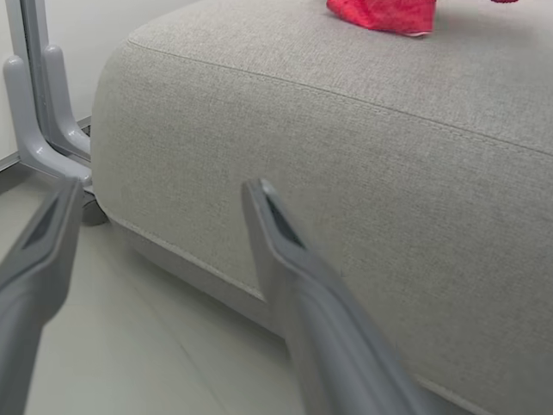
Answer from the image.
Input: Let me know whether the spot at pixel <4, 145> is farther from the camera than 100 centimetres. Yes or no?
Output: No
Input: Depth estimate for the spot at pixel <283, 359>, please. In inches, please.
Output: 21.0 inches
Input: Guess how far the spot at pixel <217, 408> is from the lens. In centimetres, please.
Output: 47.1 centimetres
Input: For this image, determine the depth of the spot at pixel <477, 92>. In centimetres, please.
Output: 32.9 centimetres
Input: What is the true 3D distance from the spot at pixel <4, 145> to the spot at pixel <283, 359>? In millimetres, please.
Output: 526 millimetres
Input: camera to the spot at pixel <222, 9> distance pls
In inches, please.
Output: 17.0 inches
